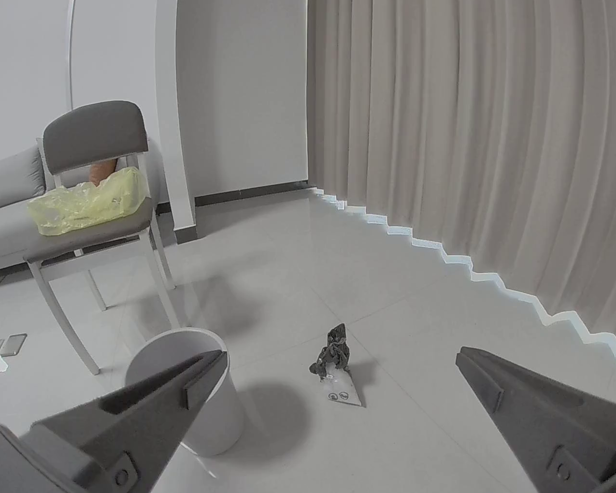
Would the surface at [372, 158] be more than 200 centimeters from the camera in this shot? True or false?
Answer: false
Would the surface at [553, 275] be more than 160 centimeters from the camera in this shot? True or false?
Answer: false
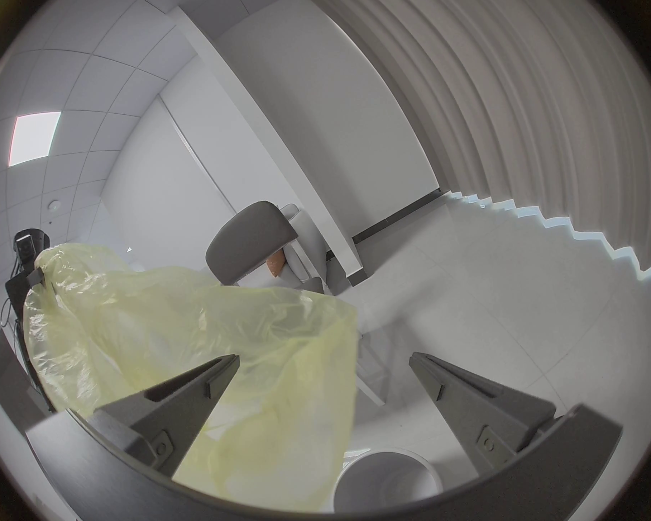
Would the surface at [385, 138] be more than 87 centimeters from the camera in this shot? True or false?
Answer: true
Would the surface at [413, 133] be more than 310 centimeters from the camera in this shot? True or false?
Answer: false
